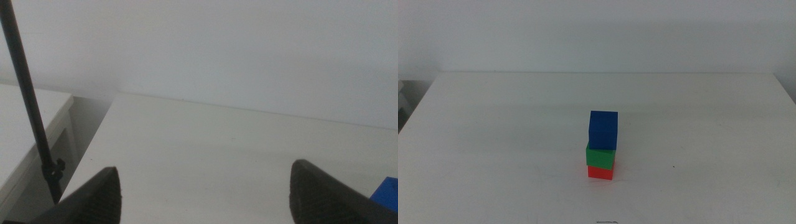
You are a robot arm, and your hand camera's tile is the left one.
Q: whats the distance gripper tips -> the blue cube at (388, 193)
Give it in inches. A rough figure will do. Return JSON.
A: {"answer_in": 15}
